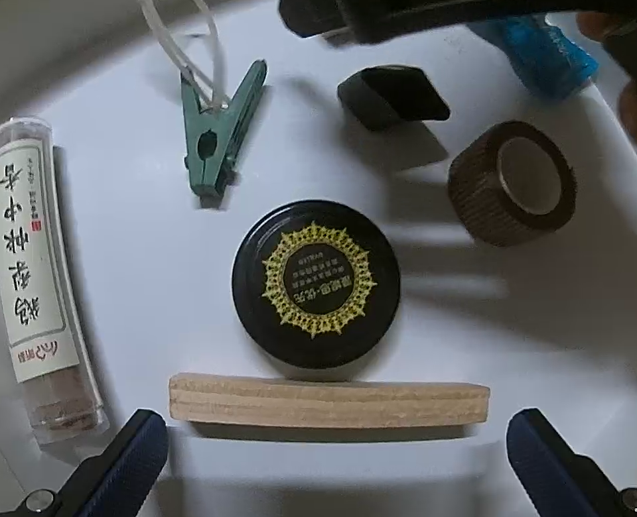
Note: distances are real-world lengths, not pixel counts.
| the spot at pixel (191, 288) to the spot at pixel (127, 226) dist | 32 millimetres. |
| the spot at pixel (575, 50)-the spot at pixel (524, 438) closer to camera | The spot at pixel (524, 438). |
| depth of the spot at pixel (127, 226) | 128 millimetres. |
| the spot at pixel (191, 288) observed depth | 127 millimetres. |
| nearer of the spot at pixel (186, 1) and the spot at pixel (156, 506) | The spot at pixel (156, 506). |
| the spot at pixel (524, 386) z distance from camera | 139 millimetres. |
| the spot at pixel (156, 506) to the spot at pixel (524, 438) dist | 118 millimetres. |
